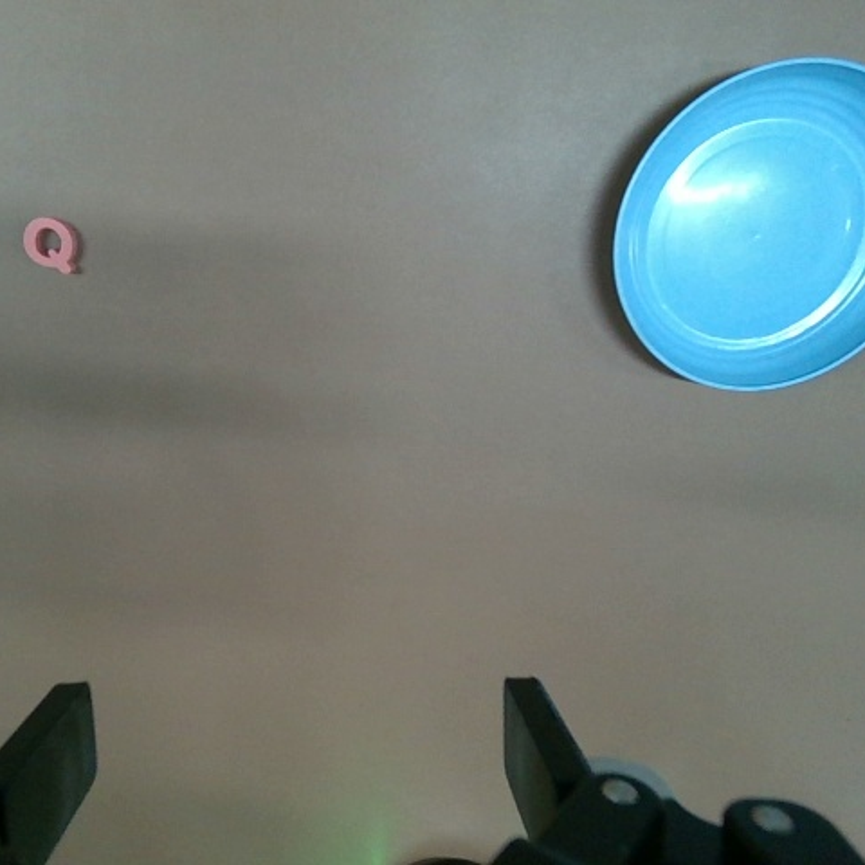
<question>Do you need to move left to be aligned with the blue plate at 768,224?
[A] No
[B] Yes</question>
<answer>A</answer>
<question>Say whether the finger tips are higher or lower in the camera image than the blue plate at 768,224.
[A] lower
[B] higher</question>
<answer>A</answer>
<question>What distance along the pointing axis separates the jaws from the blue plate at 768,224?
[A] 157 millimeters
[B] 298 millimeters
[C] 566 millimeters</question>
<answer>B</answer>
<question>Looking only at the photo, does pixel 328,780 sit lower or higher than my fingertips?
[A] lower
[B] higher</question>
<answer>A</answer>
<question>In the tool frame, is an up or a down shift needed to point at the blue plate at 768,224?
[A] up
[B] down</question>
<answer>A</answer>
